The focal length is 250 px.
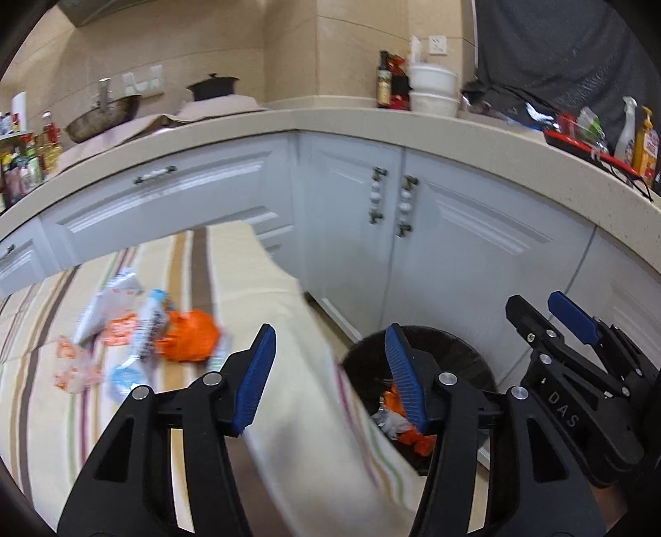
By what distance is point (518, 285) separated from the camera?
1.018ft

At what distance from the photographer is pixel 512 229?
0.974 feet

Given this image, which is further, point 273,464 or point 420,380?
point 273,464

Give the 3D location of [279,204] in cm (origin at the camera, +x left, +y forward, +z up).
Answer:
(16.5, 78.0, 19.9)

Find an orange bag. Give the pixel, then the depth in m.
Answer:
(190, 343), 0.171 m

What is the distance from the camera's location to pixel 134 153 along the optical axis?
0.432m

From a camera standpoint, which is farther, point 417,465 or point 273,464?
point 417,465

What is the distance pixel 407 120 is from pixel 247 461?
45.9cm

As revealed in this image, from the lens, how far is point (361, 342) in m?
0.423

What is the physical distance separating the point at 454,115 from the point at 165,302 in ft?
3.114

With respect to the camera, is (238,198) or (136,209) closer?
(136,209)

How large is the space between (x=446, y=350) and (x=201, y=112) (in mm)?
866

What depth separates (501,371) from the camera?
0.369 metres

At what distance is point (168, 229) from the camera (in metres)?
0.591

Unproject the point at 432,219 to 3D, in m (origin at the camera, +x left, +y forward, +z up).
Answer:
(-0.176, 0.419, 0.084)

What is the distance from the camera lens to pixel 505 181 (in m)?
0.278

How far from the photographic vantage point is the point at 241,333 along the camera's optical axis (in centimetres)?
21.8

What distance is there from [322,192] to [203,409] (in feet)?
2.211
